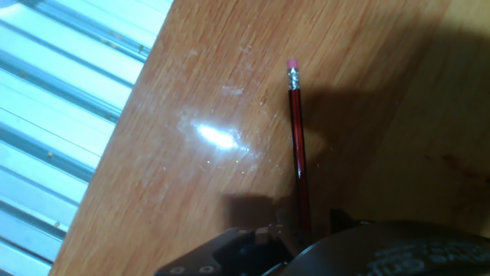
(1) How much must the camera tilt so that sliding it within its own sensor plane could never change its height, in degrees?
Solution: 3
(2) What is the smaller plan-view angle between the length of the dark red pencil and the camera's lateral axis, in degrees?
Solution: 85
